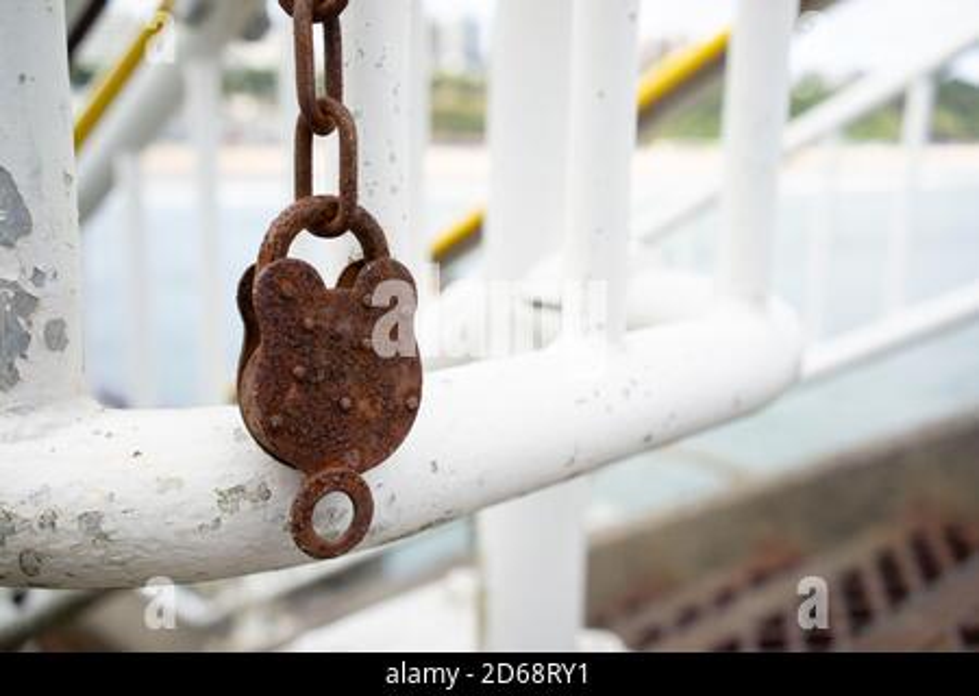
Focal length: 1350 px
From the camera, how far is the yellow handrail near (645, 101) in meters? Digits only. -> 1.70
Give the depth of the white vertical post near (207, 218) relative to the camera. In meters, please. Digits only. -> 1.90
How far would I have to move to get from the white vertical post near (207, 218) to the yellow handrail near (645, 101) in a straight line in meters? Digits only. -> 0.64
